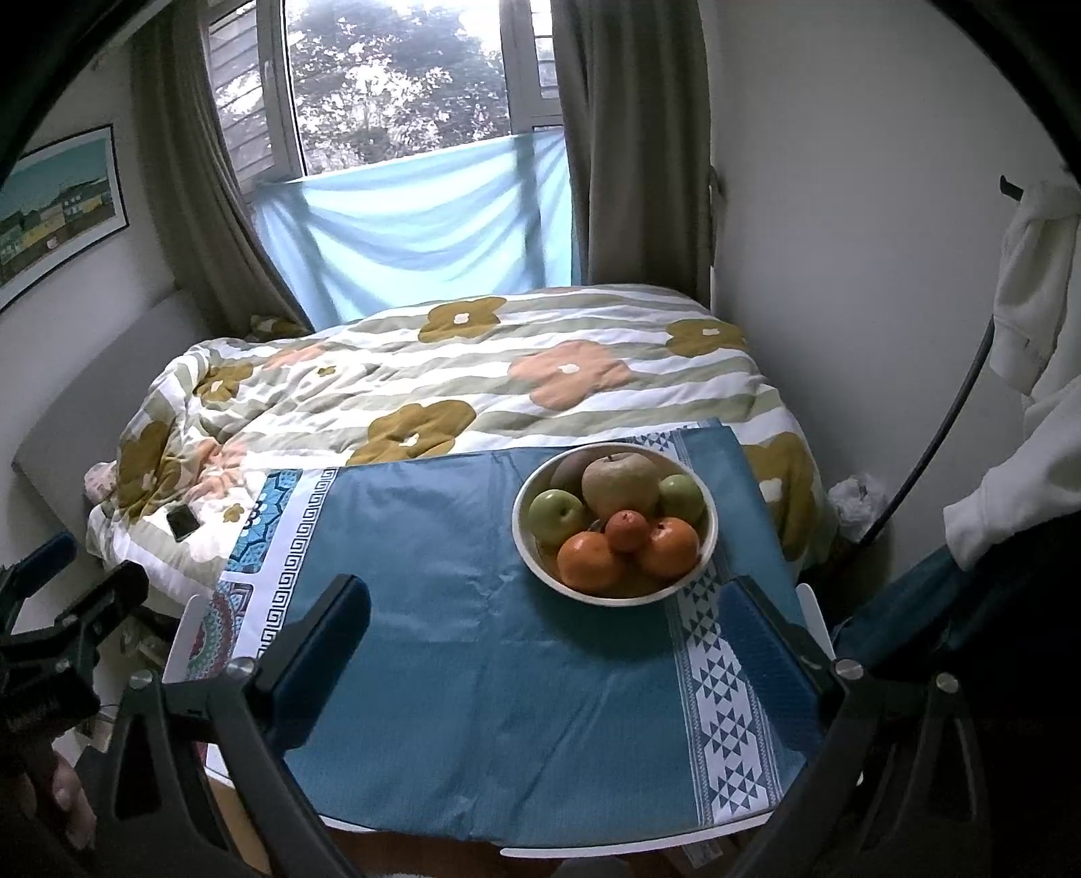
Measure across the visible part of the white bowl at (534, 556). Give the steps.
Real size ≈ 19.9 cm
Edges: (511, 524), (717, 524)
Size in the image = 717 - 511 = 206 px
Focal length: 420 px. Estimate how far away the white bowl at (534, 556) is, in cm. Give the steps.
Distance = focal length × real size / size in the image = 420 × 19.9 / 206 = 40.6 cm
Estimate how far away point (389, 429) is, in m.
0.900
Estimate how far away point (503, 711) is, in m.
0.293
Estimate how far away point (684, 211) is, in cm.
125.0
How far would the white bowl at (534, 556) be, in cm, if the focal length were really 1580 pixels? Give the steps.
Distance = focal length × real size / size in the image = 1580 × 19.9 / 206 = 152.6 cm
